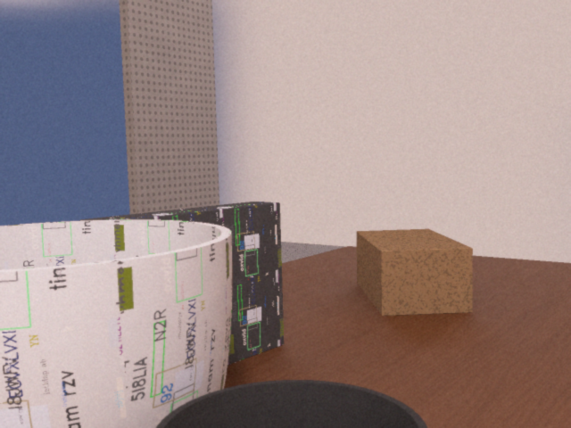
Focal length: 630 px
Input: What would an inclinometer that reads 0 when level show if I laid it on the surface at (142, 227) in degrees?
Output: 90 deg
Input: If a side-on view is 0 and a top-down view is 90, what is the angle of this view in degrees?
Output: 5 deg
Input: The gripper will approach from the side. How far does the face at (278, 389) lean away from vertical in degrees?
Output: 0 deg
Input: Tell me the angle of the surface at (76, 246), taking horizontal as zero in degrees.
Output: 89 deg
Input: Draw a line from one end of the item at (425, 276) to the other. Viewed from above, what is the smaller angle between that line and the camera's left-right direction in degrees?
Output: 88 deg
